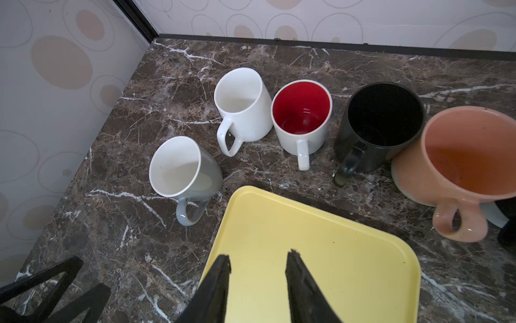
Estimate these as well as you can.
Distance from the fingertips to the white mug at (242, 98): 10.7 in.
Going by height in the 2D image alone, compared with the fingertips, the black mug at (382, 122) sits higher.
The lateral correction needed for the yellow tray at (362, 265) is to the right.
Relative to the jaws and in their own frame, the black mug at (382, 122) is 7.3 in to the right, 0.5 in up and 7.7 in forward.
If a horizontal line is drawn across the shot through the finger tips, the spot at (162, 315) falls below it.
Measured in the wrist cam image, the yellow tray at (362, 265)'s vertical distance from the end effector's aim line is 5.5 in down.
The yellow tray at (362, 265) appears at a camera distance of 9.5 in.
